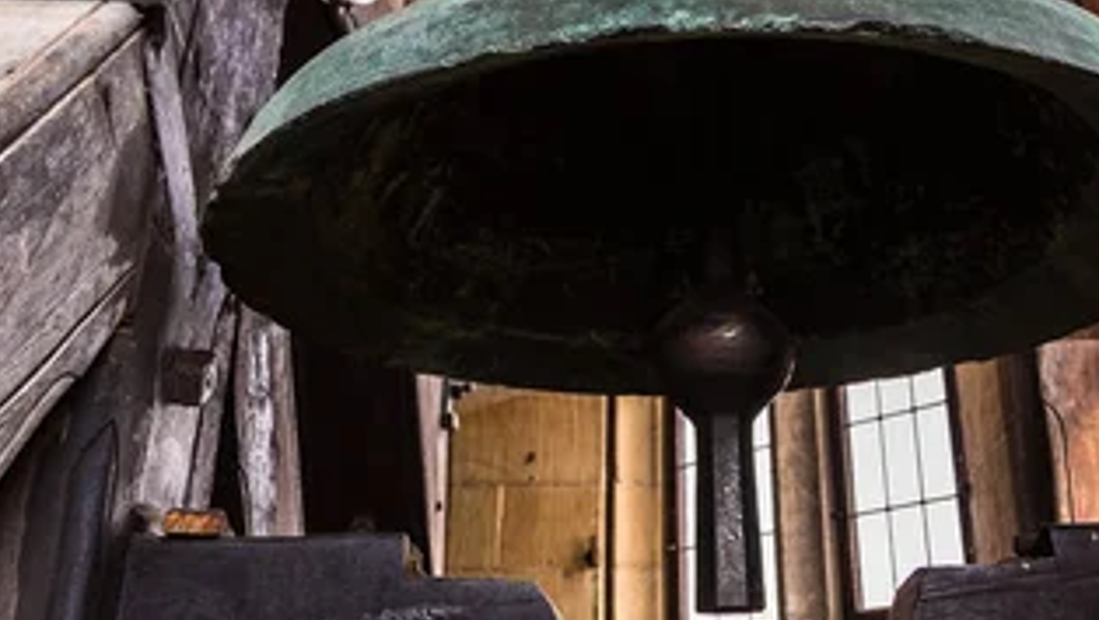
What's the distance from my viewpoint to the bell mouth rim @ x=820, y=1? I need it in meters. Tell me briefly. Close to 1.94 meters.
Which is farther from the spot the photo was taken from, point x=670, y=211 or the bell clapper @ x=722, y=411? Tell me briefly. Point x=670, y=211 is more distant.
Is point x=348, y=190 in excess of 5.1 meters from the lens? No
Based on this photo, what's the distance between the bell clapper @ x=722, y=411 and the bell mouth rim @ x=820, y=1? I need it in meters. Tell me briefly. Close to 0.59 meters.
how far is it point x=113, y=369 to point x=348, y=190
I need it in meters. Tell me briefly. That's roughly 0.33 meters.
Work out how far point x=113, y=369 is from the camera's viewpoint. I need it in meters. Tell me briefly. About 2.36 meters.
